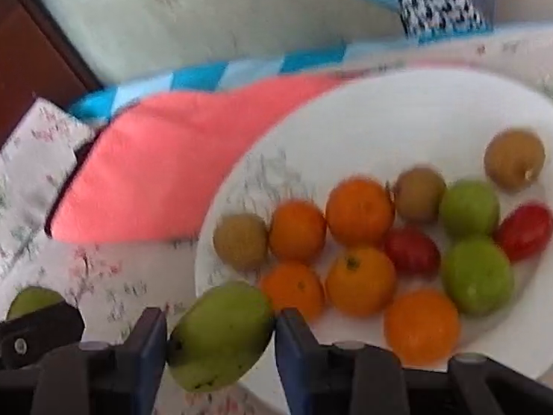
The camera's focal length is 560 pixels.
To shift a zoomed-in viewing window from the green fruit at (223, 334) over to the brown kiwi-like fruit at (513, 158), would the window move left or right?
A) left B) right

B

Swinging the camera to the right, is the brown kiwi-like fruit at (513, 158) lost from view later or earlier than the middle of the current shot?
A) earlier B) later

B

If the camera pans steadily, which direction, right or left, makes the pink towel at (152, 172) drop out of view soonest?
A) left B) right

B

